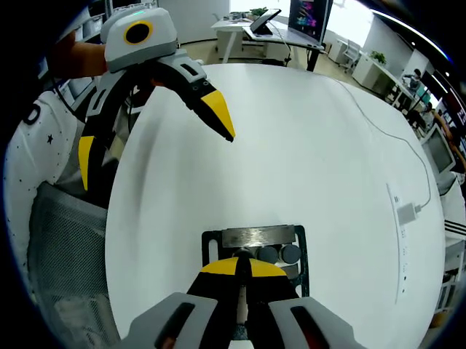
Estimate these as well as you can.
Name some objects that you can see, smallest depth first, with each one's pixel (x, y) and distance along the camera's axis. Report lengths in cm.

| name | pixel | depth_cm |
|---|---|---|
| dark gray cylinder | [290, 254] | 12.8 |
| dark gray cylinder | [269, 254] | 12.9 |
| silver metal block | [292, 272] | 13.7 |
| silver metal block | [260, 236] | 15.4 |
| white office desk | [302, 152] | 25.2 |

